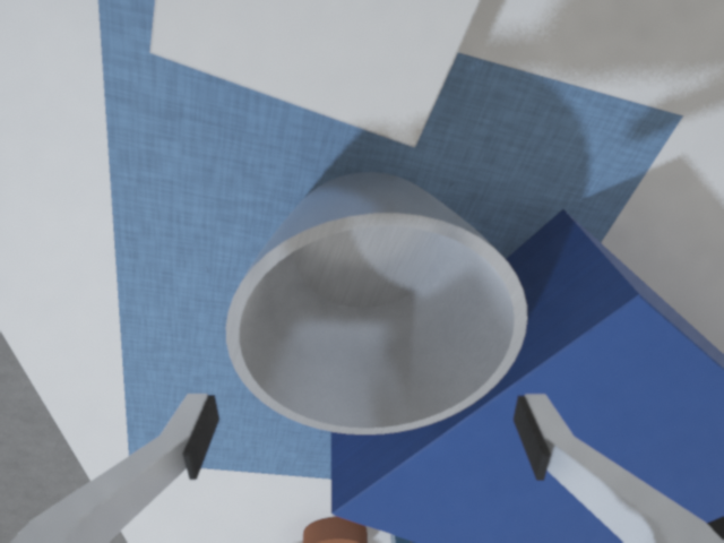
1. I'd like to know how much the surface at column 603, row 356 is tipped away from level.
around 0 degrees
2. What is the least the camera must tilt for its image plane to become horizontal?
around 36 degrees
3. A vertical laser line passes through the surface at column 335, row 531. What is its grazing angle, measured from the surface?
around 0 degrees
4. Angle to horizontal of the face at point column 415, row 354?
around 77 degrees
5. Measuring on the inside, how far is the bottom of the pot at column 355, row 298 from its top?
around 6.9 centimetres
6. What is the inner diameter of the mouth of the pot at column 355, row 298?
around 10.9 centimetres
